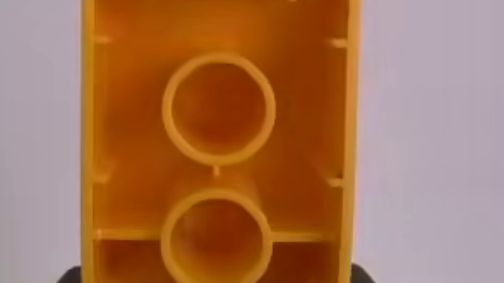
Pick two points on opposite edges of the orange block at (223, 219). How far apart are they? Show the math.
True size ≈ 3.4 cm
Edge pixels: (81, 219), (352, 219)
Size in pixels = 352 − 81 = 271 px
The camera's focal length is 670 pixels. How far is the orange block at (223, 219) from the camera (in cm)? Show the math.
Depth = focal length × true size / size in pixels = 670 × 3.4 / 271 = 8.4 cm
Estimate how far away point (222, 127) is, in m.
0.090
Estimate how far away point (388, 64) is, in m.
0.321
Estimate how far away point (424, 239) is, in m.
0.296
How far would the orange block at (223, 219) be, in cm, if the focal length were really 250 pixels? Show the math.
Depth = focal length × true size / size in pixels = 250 × 3.4 / 271 = 3.1 cm
